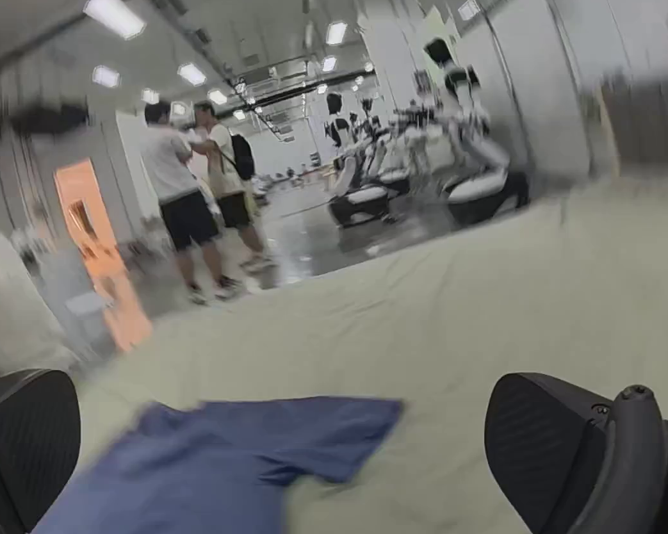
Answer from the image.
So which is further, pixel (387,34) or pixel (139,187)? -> pixel (139,187)
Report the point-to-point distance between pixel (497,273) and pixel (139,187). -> 7.51 meters
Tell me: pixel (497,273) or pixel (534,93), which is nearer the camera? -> pixel (497,273)
